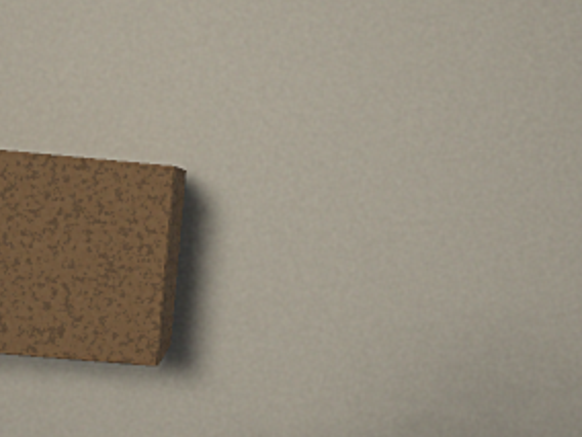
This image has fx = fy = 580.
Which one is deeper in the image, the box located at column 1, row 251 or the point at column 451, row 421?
the point at column 451, row 421
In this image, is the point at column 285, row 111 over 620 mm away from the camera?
no
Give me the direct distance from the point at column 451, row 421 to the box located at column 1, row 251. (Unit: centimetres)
20.2 cm
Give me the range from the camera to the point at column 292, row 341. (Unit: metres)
0.257 m
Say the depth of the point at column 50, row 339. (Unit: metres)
0.216 m
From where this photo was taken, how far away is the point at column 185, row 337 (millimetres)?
254 mm
